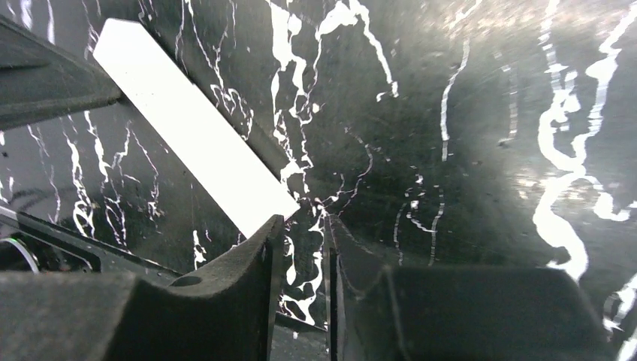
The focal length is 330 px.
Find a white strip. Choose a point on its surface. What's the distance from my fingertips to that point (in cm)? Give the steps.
Where the fingertips would meet: pixel (301, 222), depth ≈ 14.9 cm
White strip: pixel (249, 193), depth ≈ 19.1 cm
Forward = object depth - fingertip depth = 19.1 - 14.9 = 4.2 cm
Right of the fingertips ≈ -3.3 cm
Down from the fingertips ≈ -1.2 cm
Straight-line distance = sqrt(forward^2 + right^2 + down^2) = sqrt(4.2^2 + (-3.3)^2 + (-1.2)^2) = 5.5 cm
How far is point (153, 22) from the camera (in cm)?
20.1
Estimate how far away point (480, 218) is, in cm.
16.0
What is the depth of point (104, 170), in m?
0.261
